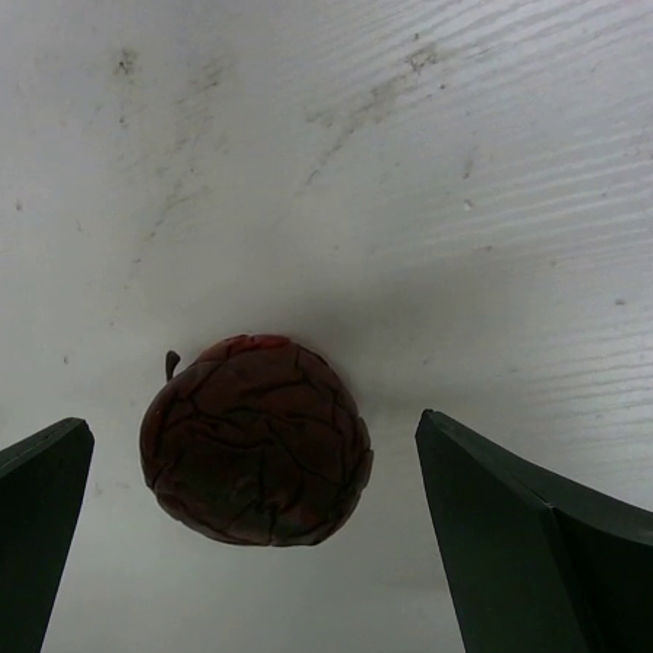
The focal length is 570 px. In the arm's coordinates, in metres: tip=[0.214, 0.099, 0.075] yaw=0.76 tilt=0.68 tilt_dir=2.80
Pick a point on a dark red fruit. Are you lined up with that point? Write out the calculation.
Dark red fruit: at (255, 439)
Spot straight below the gripper: (264, 416)
Error right in the image: about -0.001 m
Error up in the image: about -0.006 m
Image right, in the arm's axes = (cos(yaw), sin(yaw)) = (cos(0.76), sin(0.76)) = (0.725, 0.689)
Image up, in the arm's axes = (-sin(yaw), cos(yaw)) = (-0.689, 0.725)
Move = error right * image right + error up * image up = -0.001 * (0.725, 0.689) + (-0.006) * (-0.689, 0.725) = (0.003, -0.005) m
New position = tip + move = (0.214, 0.099) + (0.003, -0.005) = (0.217, 0.094) m
Length of the move = sqrt(0.003^2 + (-0.005)^2) = 0.006 m
Lined up (within 0.02 m)? 0.006 < 0.02, so yes
